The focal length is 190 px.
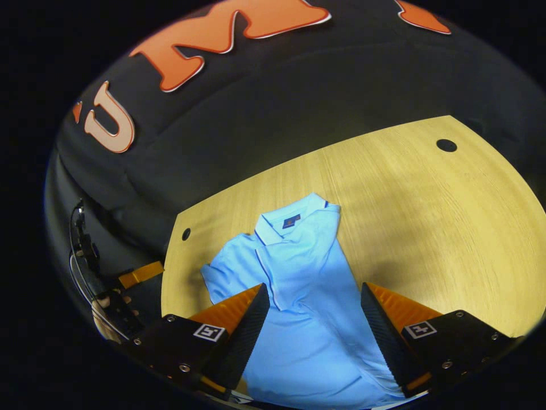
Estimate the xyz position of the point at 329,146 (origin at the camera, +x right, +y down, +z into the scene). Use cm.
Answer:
(15.5, -19.5, 48.2)

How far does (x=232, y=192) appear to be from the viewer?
59.9 centimetres

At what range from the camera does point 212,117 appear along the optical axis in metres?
0.364

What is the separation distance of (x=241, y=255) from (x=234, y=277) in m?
0.060

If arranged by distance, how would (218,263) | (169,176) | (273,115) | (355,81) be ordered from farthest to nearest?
(169,176), (218,263), (273,115), (355,81)

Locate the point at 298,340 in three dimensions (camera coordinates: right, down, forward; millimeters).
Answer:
(27, 249, 218)

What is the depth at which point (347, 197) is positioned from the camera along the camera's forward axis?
34.8 centimetres

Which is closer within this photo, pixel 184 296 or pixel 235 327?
pixel 235 327

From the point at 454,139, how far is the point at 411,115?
14.5cm

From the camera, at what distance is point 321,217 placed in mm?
329

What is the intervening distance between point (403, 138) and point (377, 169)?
14.7cm

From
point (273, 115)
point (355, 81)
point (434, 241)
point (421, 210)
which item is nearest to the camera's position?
point (434, 241)

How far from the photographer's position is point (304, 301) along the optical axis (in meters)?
0.260

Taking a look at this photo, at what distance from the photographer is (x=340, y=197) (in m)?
0.359

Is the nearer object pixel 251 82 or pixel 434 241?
pixel 434 241

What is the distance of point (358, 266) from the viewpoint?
0.837 ft

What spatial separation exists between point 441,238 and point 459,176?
16.7 centimetres

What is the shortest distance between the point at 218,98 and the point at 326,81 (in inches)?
9.02

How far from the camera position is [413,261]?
0.668ft

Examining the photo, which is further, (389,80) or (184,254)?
(184,254)

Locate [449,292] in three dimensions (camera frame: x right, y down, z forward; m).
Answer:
(0.242, 0.147, 0.136)

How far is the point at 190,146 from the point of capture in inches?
17.02

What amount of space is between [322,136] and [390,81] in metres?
0.252
